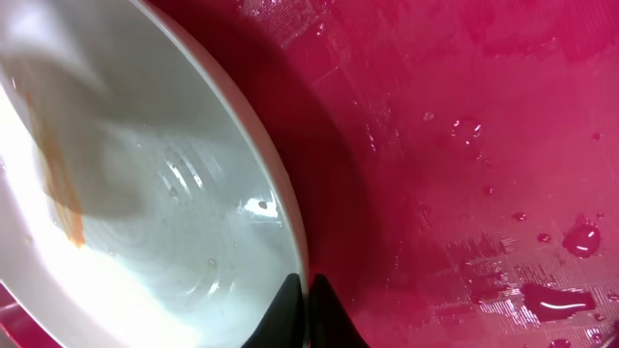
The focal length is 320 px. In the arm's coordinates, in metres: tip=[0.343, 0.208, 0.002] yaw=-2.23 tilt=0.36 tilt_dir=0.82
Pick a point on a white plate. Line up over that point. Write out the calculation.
White plate: pixel (151, 175)
Going straight down, the gripper lands at: (316, 267)
Gap right in the image ≈ -0.063 m
Gap up in the image ≈ 0.024 m
Image right, in the arm's axes = (cos(yaw), sin(yaw)) = (cos(-2.23), sin(-2.23)) = (-0.612, -0.790)
Image up, in the arm's axes = (-sin(yaw), cos(yaw)) = (0.790, -0.612)
Move = gap right × image right + gap up × image up = -0.063 × (-0.612, -0.790) + 0.024 × (0.790, -0.612) = (0.058, 0.035) m
Target = tip + move = (0.343, 0.208) + (0.058, 0.035) = (0.401, 0.243) m
Distance to move = √(0.058² + 0.035²) = 0.068 m
Lined up before moving (within 0.02 m)? 0.068 ≥ 0.02, so no
